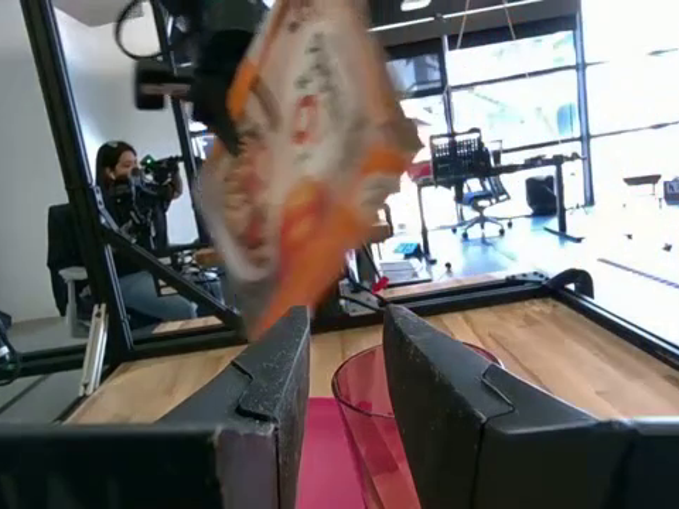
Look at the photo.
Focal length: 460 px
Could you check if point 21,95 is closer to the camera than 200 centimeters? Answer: No.
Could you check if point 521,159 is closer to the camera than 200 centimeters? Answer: No.
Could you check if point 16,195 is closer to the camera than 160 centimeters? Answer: No.
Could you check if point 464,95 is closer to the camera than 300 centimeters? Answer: No.
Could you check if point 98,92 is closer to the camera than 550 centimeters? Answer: Yes.
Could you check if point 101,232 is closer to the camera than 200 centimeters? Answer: Yes.
